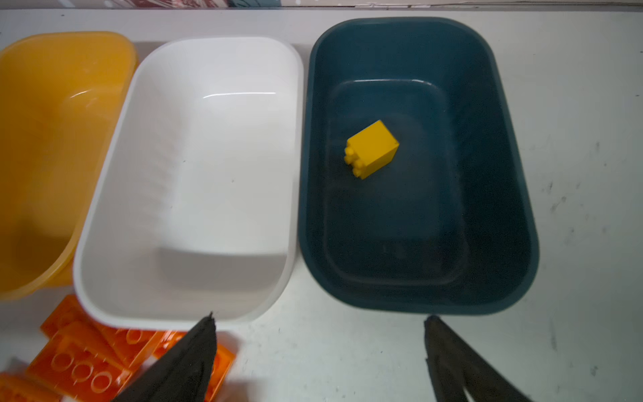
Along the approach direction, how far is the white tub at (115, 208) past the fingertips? 10.4 centimeters
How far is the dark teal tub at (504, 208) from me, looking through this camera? 17.8 centimeters
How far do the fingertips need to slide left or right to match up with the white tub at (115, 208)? 16.9 centimeters to the left
